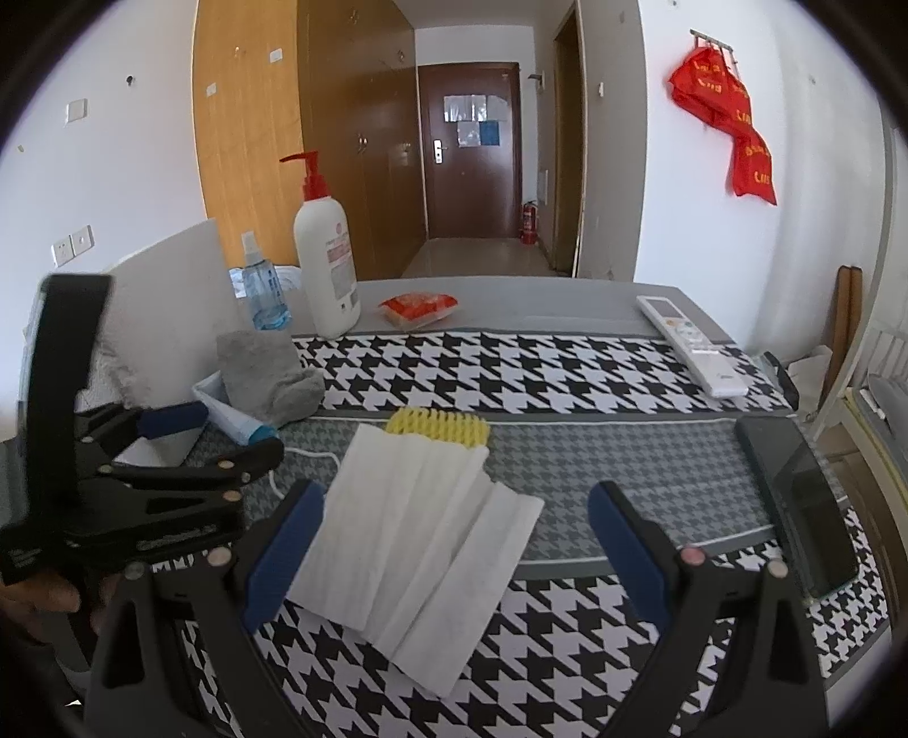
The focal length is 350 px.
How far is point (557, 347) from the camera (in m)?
0.320
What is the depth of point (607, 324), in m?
0.355
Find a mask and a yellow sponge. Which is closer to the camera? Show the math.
Mask: at (408, 539), depth ≈ 15.5 cm
Yellow sponge: at (437, 426), depth ≈ 21.8 cm
Comparison: 15.5 < 21.8
Closer to the camera: mask
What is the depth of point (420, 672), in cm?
11.0
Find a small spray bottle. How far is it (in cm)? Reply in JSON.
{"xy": [261, 289], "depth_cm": 35.9}
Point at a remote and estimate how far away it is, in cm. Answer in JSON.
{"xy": [692, 346], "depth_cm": 27.7}
